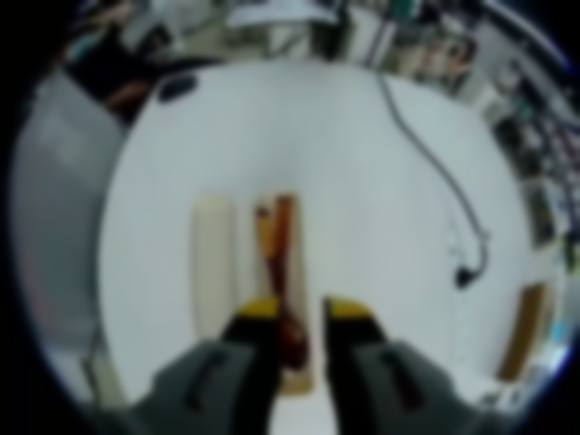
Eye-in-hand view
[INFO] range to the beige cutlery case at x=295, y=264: 0.201 m.
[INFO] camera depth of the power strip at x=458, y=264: 0.231 m.
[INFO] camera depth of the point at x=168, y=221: 0.211 m.
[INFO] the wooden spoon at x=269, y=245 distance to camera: 0.204 m.
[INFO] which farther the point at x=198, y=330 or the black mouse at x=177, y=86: The black mouse at x=177, y=86.
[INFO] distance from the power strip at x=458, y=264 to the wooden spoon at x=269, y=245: 0.303 m.
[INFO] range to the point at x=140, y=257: 0.187 m.
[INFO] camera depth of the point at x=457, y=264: 0.230 m.
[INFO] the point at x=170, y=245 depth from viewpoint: 0.201 m.
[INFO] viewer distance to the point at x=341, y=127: 0.292 m.
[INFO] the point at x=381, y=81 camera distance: 0.377 m.
